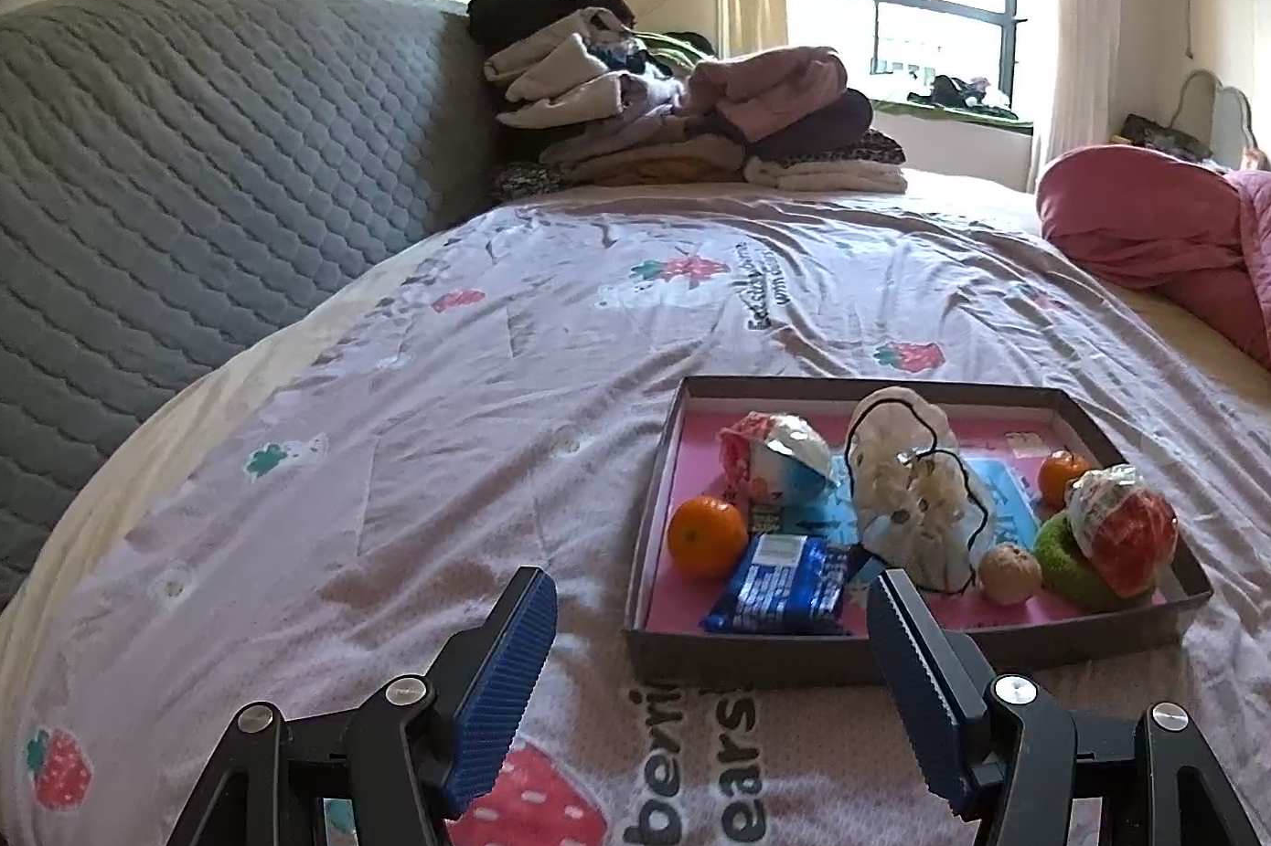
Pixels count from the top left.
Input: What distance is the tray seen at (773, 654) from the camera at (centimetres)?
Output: 21.2 cm
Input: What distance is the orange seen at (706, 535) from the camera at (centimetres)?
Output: 25.8 cm
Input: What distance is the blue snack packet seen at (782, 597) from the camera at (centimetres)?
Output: 23.2 cm
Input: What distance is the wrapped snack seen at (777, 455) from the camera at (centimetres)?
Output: 29.3 cm
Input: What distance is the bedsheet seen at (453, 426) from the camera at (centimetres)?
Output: 38.0 cm
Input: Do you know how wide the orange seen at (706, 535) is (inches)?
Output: 1.5 in
